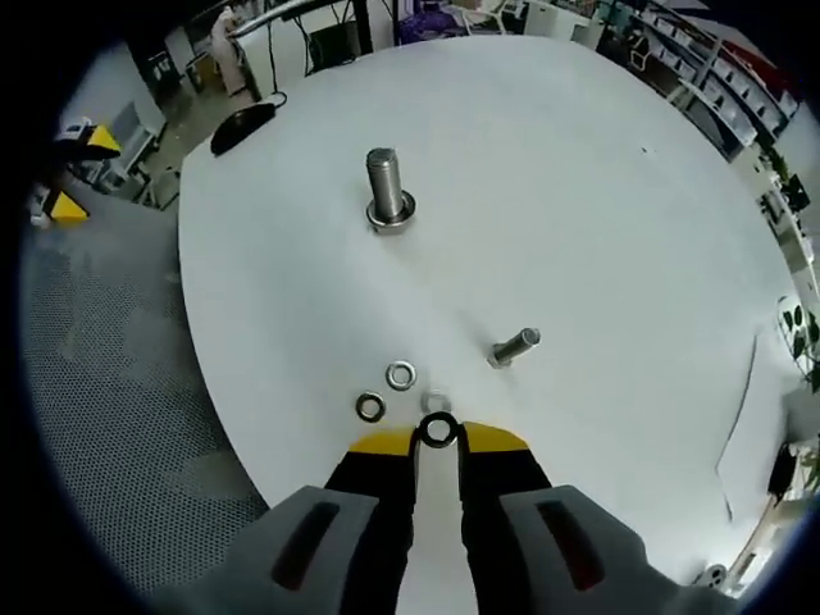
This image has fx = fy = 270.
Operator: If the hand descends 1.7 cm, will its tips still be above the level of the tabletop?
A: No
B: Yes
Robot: B
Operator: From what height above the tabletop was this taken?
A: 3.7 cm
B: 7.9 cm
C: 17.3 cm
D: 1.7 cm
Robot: C
